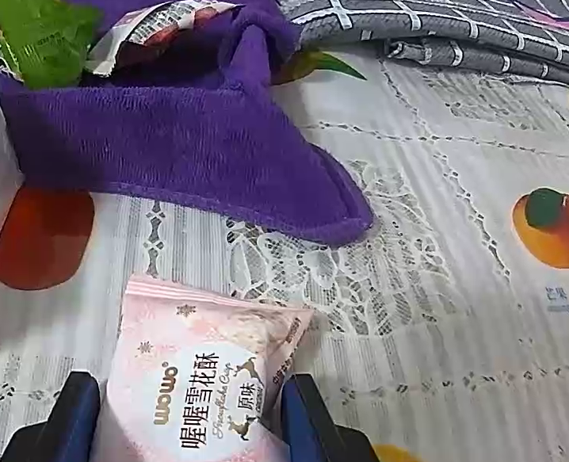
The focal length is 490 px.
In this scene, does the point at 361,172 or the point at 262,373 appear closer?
the point at 262,373

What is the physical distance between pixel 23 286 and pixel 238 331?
0.237 ft

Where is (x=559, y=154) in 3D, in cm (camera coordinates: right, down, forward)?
(15.4, -4.4, 23.8)

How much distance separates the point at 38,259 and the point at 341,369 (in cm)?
10.1

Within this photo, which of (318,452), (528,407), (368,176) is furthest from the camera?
(368,176)

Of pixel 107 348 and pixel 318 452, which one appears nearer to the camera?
pixel 318 452

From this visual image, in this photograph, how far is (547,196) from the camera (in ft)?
0.680

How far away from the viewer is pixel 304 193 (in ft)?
0.526

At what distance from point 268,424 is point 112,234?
0.280 ft

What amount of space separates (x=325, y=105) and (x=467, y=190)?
77 mm

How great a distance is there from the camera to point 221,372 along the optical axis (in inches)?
4.25

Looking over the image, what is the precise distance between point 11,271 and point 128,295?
4.6 cm

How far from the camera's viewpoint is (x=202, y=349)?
11.4cm

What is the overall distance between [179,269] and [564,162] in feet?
0.692

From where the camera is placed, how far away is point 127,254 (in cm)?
15.0

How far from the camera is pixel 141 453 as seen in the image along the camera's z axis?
94 mm

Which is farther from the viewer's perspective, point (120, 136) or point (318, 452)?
point (120, 136)

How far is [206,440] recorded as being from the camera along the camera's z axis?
3.78 inches

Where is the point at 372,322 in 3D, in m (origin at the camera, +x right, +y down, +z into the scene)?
(0.027, 0.027, 0.146)

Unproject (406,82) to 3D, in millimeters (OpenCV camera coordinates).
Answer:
(70, -83, 259)

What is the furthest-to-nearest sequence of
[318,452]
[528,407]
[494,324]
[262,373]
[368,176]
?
[368,176] → [494,324] → [528,407] → [262,373] → [318,452]

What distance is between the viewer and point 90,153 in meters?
0.158

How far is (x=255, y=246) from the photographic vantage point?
16.0 centimetres
